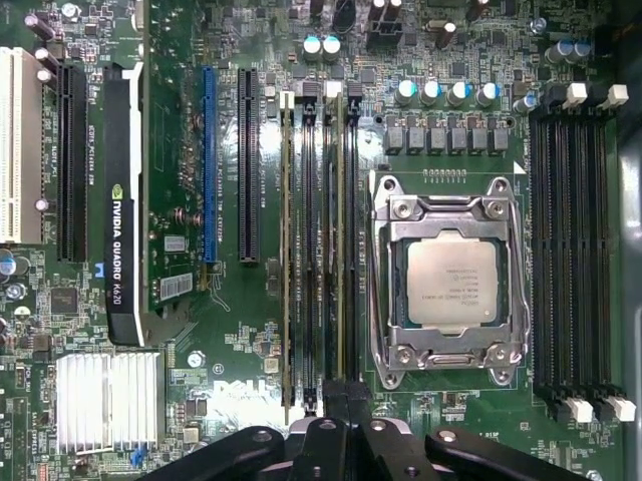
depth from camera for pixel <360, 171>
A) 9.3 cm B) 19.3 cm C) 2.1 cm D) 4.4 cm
B
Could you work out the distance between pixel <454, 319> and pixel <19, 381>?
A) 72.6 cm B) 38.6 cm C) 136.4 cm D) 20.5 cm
D
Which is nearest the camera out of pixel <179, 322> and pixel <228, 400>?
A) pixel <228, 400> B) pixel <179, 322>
B
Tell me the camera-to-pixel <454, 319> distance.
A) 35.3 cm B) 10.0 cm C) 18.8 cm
C
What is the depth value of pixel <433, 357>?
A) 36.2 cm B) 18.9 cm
B
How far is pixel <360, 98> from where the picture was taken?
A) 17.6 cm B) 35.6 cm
A
